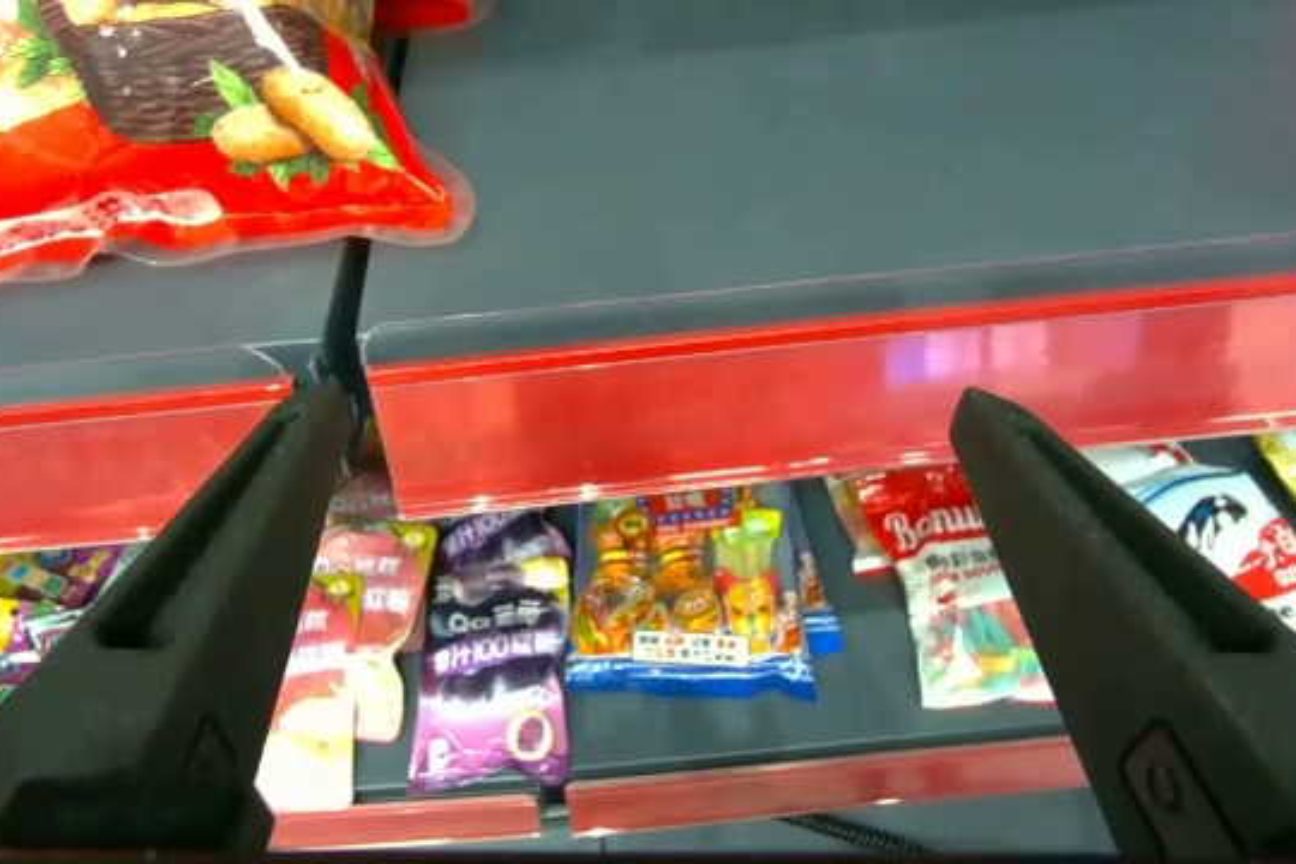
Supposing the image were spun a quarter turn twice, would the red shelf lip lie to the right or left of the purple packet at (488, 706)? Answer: left
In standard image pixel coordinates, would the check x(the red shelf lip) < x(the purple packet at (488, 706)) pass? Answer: no
